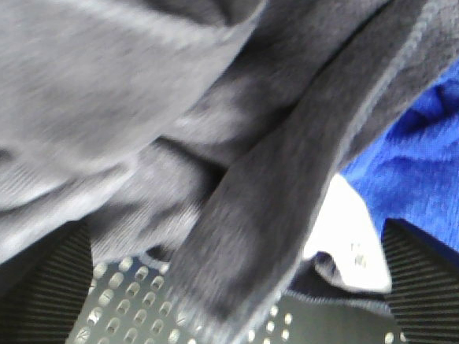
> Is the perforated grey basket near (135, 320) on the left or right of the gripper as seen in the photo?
left
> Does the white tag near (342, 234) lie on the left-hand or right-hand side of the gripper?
right
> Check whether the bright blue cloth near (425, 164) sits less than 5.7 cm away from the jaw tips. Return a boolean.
false
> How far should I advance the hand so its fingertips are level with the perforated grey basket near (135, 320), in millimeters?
54
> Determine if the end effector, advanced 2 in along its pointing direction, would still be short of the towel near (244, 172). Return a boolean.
false
